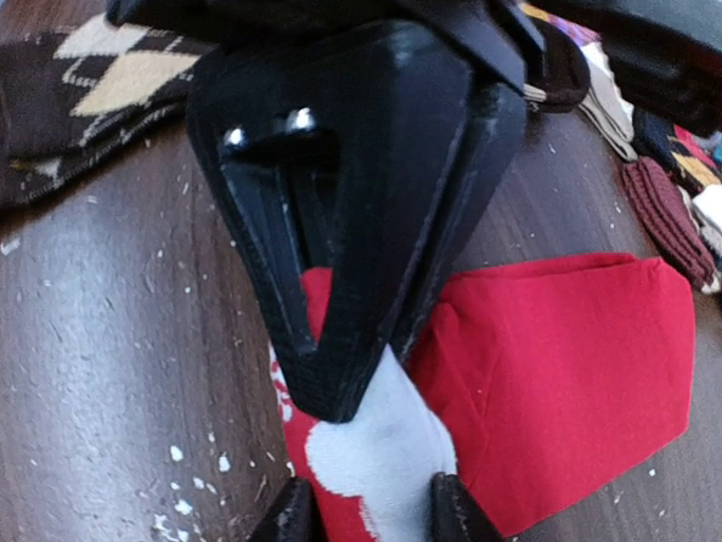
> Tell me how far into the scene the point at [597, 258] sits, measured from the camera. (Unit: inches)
5.9 inches, roughly.
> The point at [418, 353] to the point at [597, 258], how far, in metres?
~0.091 metres
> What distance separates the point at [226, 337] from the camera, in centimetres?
Its depth is about 11.2 centimetres.
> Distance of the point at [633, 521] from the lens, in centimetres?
Somewhere near 11.9 centimetres.
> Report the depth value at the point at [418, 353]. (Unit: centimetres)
11.8 centimetres.
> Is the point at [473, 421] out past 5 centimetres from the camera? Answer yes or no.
Yes
